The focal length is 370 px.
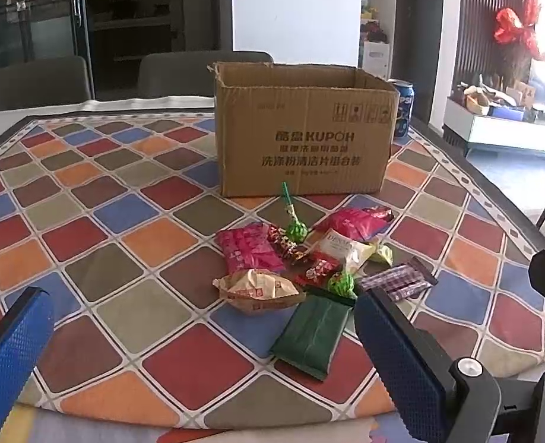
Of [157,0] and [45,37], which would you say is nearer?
[45,37]

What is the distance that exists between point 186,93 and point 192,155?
391 mm

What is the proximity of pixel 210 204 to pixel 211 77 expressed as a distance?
1.838 feet

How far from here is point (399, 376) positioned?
0.275 feet

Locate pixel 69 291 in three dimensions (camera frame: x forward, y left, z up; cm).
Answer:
(31.6, 19.6, -7.4)

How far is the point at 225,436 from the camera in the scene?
22.1cm

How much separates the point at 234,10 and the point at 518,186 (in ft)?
7.200

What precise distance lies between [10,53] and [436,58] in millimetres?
3201

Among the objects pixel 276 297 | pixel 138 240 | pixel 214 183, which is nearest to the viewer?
pixel 276 297

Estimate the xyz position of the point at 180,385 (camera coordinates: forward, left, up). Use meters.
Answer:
(0.253, 0.064, -0.126)

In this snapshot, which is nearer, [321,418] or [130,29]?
[321,418]

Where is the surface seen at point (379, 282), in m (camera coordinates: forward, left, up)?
(0.352, -0.108, -0.062)

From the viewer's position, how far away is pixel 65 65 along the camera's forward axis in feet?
2.898

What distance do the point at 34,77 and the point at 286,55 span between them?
109.2 centimetres

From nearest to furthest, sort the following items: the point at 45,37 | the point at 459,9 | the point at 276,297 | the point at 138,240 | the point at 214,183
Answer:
the point at 276,297, the point at 138,240, the point at 214,183, the point at 45,37, the point at 459,9

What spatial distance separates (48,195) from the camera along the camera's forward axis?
454 mm

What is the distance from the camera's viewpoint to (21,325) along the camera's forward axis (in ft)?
0.252

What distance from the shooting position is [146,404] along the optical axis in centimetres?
23.2

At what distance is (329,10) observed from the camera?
144.6 cm

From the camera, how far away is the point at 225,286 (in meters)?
0.327

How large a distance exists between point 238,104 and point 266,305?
9.09 inches

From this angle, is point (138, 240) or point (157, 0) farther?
point (157, 0)

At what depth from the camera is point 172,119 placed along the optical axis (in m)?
0.736
